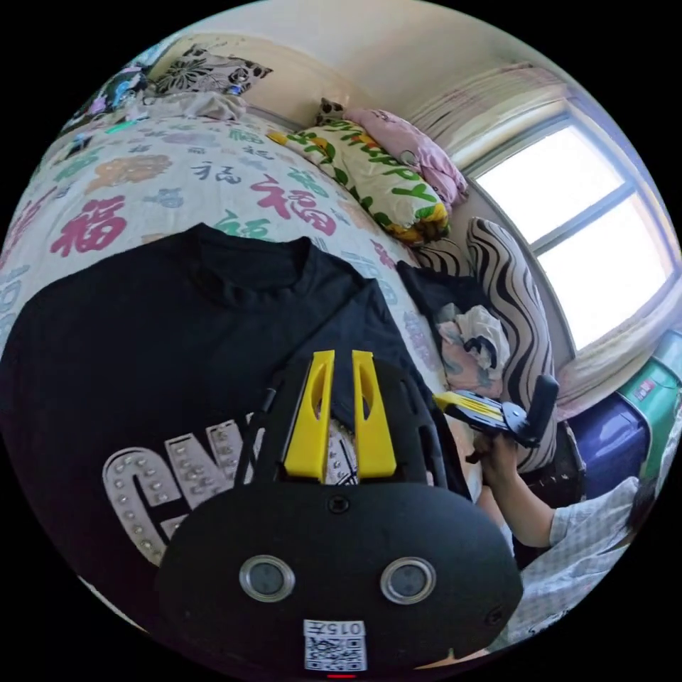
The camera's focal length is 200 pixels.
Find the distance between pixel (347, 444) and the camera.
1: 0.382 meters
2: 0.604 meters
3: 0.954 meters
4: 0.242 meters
4: 0.242 meters
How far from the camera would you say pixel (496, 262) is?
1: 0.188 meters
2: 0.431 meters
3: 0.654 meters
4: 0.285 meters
3: 0.654 meters
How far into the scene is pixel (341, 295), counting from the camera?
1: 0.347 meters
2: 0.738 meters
1: 0.347 meters
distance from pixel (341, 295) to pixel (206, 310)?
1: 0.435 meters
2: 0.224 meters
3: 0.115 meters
2: 0.224 meters
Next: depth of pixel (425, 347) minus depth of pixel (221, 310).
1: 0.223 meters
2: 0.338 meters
2: 0.338 meters
